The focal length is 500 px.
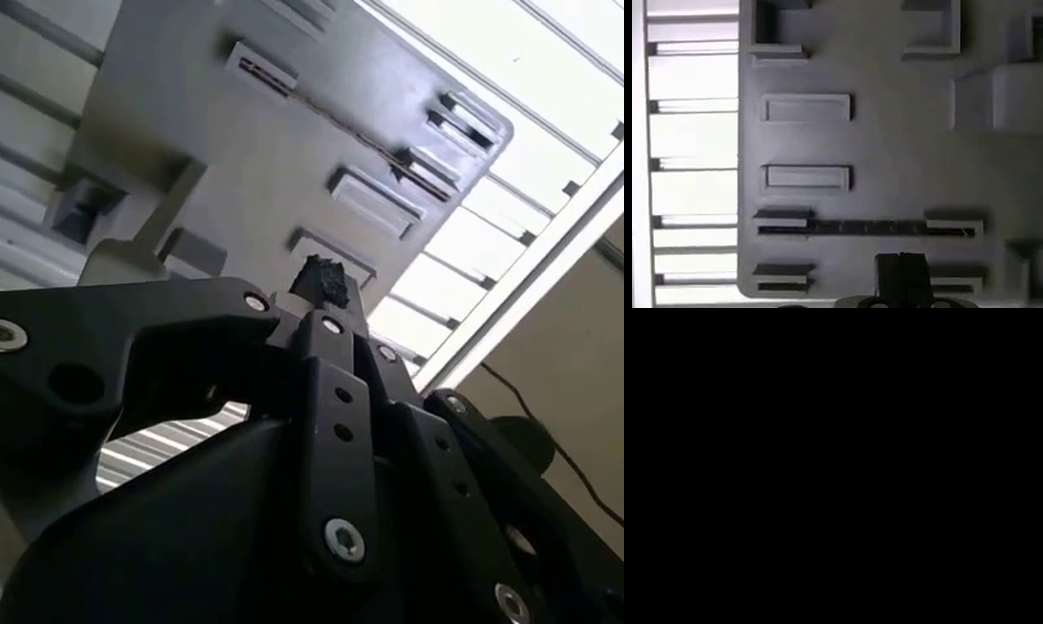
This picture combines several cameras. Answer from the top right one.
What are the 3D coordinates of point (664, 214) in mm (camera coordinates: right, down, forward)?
(-118, 41, 352)

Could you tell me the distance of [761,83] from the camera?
0.332 metres

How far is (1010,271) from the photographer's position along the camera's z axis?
12.73 inches

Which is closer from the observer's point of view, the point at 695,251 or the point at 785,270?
the point at 785,270

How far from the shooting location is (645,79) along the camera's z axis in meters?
0.345

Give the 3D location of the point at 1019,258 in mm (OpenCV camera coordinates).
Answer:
(112, 64, 308)

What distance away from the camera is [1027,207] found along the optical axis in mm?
333

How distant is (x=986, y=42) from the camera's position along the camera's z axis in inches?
12.76

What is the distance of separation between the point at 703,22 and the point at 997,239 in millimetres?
246

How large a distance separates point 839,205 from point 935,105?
91mm

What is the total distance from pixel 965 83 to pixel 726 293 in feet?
0.698

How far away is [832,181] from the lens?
0.329m

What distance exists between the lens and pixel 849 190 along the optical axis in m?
0.329

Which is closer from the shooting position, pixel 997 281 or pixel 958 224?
pixel 958 224

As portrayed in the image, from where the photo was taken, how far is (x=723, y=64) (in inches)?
13.40

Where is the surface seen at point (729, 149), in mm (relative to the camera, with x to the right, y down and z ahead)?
(-73, -3, 345)

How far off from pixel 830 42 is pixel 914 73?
0.060m

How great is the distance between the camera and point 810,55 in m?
0.329

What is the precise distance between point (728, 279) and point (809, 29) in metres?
0.178
